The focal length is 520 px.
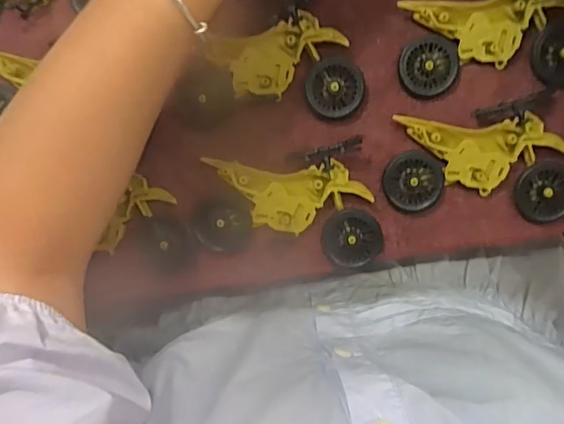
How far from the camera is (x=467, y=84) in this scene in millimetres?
326

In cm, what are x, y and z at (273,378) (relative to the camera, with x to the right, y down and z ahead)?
(-0.4, 8.7, 27.4)

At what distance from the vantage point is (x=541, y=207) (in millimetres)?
321

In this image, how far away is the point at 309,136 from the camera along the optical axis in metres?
0.33

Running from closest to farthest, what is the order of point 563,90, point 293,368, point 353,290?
point 293,368 < point 563,90 < point 353,290

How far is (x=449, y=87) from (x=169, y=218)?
0.20 m

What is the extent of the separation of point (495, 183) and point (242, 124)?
16.6cm

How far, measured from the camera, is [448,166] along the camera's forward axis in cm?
32.5

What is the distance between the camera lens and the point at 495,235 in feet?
1.09

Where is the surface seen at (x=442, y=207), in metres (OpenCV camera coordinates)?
(0.104, -0.003, 0.330)

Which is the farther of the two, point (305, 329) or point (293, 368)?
point (305, 329)

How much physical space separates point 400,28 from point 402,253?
14.3 centimetres

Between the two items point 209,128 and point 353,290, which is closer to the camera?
point 209,128

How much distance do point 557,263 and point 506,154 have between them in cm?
20.4

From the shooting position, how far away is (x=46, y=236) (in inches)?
9.71

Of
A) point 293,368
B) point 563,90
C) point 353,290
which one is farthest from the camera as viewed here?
point 353,290

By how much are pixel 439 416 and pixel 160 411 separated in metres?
0.13

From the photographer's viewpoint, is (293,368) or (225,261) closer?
(293,368)

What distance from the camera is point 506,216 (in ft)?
1.07

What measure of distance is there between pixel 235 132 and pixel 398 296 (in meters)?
0.16

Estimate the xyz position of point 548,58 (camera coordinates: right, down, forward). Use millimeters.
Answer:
(170, -98, 321)

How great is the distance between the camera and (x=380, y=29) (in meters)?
0.33

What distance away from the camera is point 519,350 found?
0.27 m
